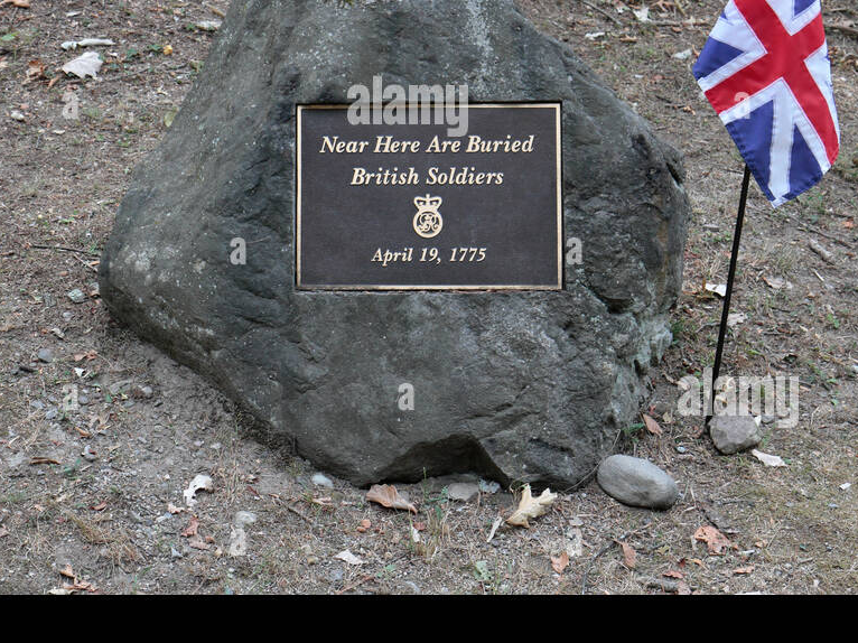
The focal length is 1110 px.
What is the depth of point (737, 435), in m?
4.461
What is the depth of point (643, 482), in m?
4.129
